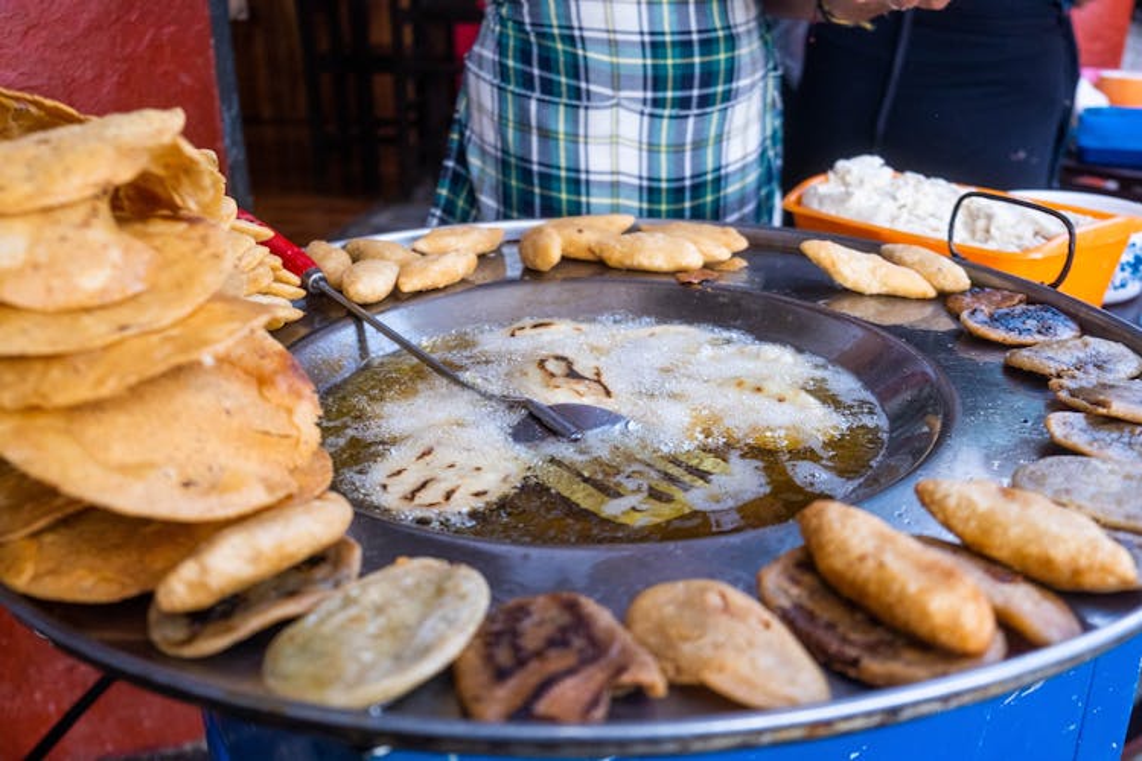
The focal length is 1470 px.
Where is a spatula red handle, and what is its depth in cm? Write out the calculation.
Position in the image: (285, 250)
Edges: (239, 209), (311, 274)
Size in the image = sqrt((311 - 239)^2 + (274 - 209)^2) = 97 px
Actual size ≈ 8.2 cm
Distance = focal length * actual size / size in the image = 1470 * 8.2 / 97 = 124.3 cm
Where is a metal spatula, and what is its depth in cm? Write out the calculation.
Position in the image: (535, 410)
Edges: (239, 215), (617, 425)
Size in the image = sqrt((617 - 239)^2 + (425 - 215)^2) = 432 px
Actual size ≈ 33.2 cm
Distance = focal length * actual size / size in the image = 1470 * 33.2 / 432 = 113.0 cm
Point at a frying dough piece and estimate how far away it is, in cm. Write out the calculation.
Position in the image: (378, 633)
Edges: (268, 685), (484, 585)
Size in the image = sqrt((484 - 268)^2 + (685 - 585)^2) = 238 px
Actual size ≈ 12.9 cm
Distance = focal length * actual size / size in the image = 1470 * 12.9 / 238 = 79.7 cm
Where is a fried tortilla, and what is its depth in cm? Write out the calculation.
Position in the image: (854, 629)
Edges: (757, 583), (1001, 659)
Size in the image = sqrt((1001 - 757)^2 + (659 - 583)^2) = 256 px
Actual size ≈ 14.1 cm
Distance = focal length * actual size / size in the image = 1470 * 14.1 / 256 = 81.0 cm
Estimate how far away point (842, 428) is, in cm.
114.2
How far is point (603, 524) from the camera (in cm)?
100.4
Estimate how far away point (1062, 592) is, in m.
0.845
